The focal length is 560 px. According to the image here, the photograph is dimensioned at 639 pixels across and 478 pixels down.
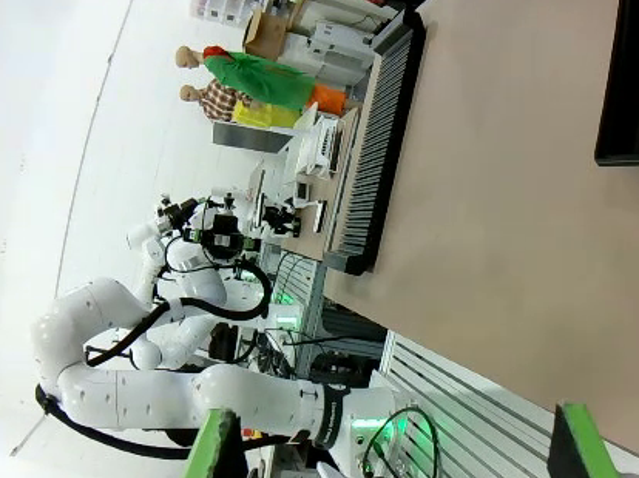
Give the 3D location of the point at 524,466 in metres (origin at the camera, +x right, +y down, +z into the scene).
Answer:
(0.257, 0.292, 0.635)

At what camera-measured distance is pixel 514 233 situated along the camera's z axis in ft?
1.72

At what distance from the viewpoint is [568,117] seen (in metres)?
0.47

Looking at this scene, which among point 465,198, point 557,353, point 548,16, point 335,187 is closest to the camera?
point 557,353

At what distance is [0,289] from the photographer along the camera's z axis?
15.963 ft

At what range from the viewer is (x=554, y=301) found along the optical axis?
43.7cm

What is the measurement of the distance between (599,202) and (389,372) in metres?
0.80

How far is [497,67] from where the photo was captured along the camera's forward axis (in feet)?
2.09

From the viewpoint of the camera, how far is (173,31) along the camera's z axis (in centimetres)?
502.9

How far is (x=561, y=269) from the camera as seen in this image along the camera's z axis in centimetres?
43.7

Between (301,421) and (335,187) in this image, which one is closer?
(301,421)

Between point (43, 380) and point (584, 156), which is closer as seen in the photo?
point (584, 156)

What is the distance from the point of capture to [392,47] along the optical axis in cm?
104.7

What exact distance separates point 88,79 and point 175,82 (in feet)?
2.80

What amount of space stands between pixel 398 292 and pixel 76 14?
17.091 feet

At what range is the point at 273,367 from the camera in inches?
90.25

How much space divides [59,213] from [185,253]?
173.51 inches

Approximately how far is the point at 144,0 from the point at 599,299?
17.940 ft

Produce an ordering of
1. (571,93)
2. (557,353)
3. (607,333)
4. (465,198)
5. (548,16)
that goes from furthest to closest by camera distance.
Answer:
(465,198) > (548,16) > (571,93) > (557,353) > (607,333)

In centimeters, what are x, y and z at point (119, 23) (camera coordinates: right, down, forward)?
(-196.3, -207.1, 488.5)

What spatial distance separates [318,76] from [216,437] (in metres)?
5.63

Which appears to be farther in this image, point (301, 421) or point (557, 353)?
point (301, 421)

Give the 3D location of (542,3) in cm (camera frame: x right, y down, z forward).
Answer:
(24.4, -26.9, 55.2)
